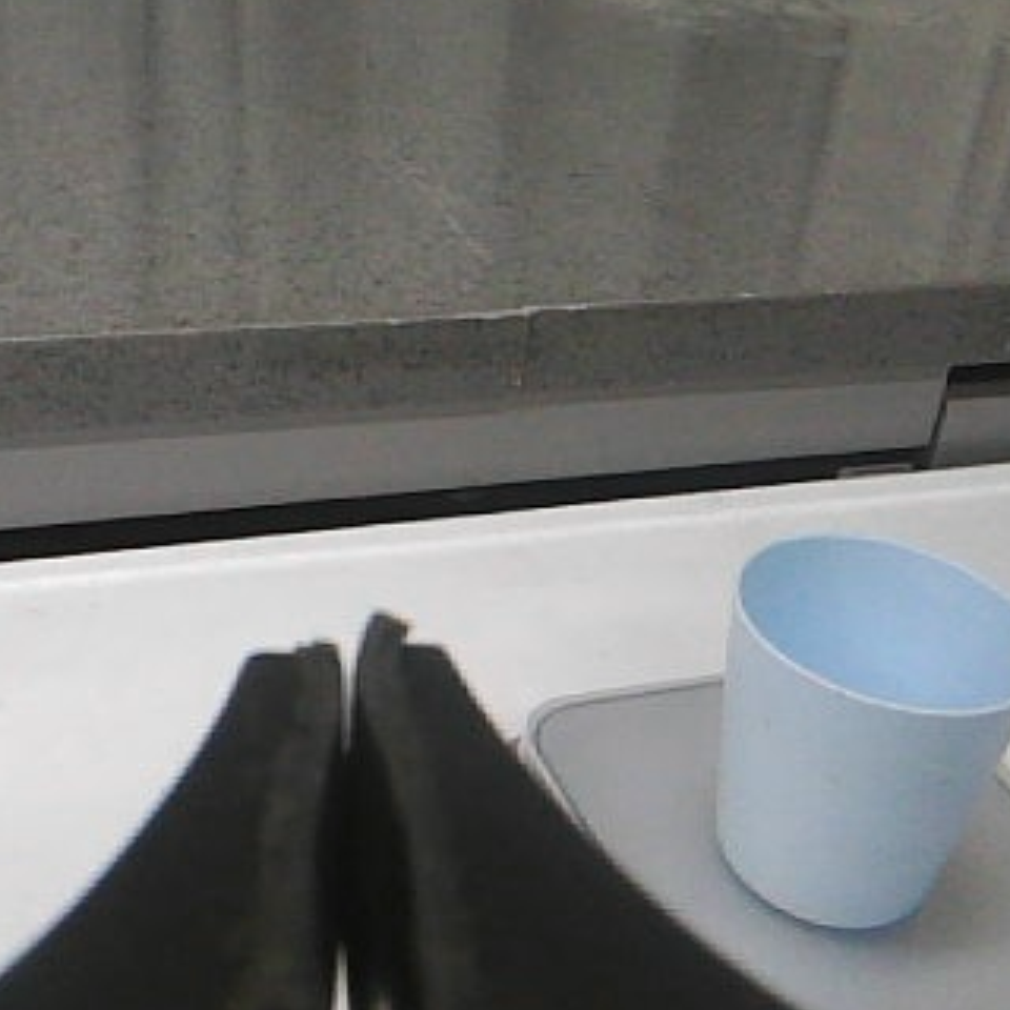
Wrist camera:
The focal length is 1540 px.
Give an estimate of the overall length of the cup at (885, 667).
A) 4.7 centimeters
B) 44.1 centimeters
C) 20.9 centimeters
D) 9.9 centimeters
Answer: D
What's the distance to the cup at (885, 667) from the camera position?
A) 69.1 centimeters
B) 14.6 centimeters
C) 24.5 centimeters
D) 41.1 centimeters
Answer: D
